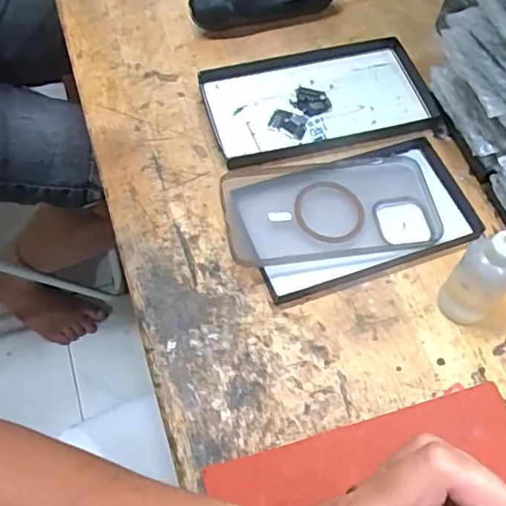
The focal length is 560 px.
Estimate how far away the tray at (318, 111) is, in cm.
50.3
